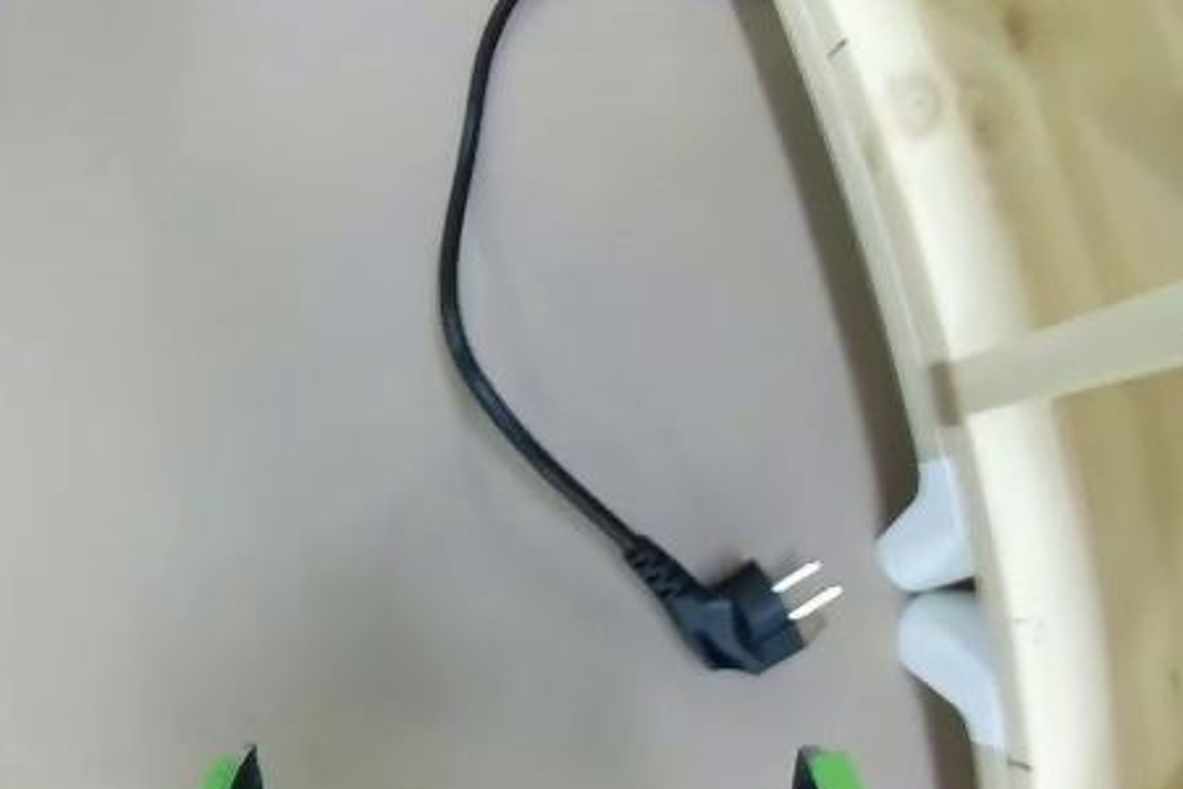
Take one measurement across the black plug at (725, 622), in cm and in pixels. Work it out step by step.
Physical size ≈ 3.3 cm
Edges: (719, 670), (733, 571)
Apparent size = √((733 − 719)² + (670 − 571)²) = 100 px
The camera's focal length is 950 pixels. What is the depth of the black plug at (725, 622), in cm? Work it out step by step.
Depth = focal length × physical size / apparent size = 950 × 3.3 / 100 = 31.4 cm
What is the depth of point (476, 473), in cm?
32.2
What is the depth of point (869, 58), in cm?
28.0
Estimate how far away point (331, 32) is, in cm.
32.6
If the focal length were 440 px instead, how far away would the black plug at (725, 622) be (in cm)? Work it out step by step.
Depth = focal length × physical size / apparent size = 440 × 3.3 / 100 = 14.5 cm
